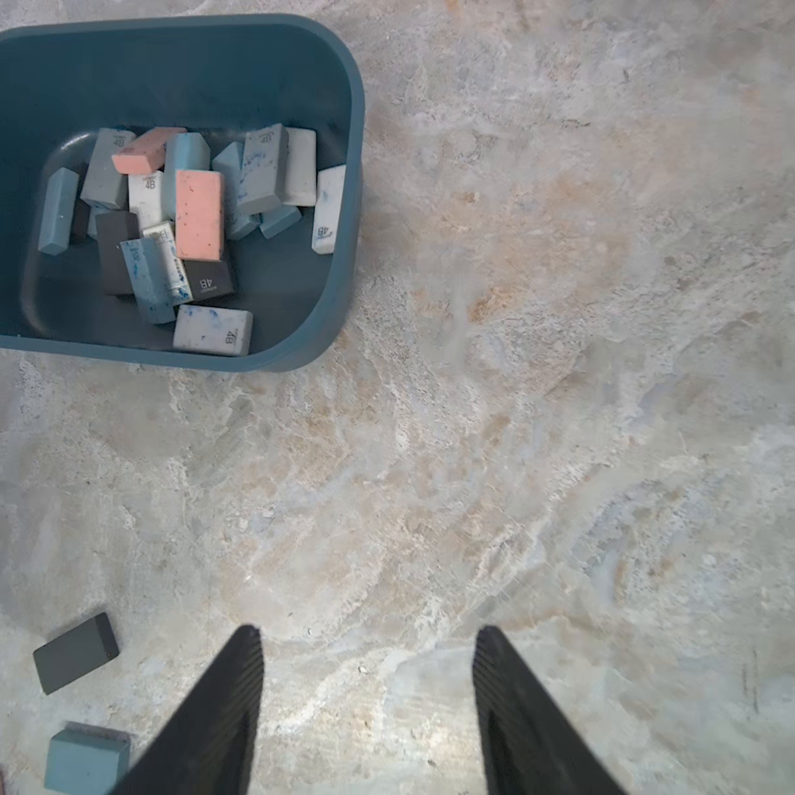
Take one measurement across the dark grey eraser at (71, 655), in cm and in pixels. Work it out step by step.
True span ≈ 4.8 cm
Endpoints: (37, 673), (113, 633)
Span in the image = sqrt((113 - 37)^2 + (673 - 633)^2) = 86 px
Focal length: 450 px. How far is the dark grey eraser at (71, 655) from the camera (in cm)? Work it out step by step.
Distance from the camera = focal length * true span / span in the image = 450 * 4.8 / 86 = 25.1 cm
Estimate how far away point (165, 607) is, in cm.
25.7
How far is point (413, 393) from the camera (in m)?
0.25
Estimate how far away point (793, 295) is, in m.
0.22
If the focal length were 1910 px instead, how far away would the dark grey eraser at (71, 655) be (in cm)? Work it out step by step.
Distance from the camera = focal length * true span / span in the image = 1910 * 4.8 / 86 = 106.6 cm
